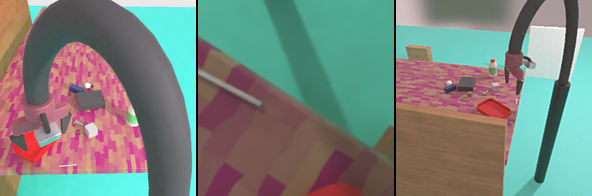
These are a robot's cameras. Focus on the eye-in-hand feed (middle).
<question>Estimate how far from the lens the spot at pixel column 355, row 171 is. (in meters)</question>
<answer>0.212 m, roughly.</answer>
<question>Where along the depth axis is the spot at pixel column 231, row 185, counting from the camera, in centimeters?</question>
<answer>Its depth is about 21.2 cm.</answer>
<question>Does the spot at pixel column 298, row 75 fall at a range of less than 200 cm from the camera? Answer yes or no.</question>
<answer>Yes</answer>
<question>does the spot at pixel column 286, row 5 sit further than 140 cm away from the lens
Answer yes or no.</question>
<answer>No</answer>
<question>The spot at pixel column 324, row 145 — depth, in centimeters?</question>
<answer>Depth: 20.9 cm.</answer>
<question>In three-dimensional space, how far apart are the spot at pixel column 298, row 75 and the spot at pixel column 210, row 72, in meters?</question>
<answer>Straight line: 0.939 m.</answer>
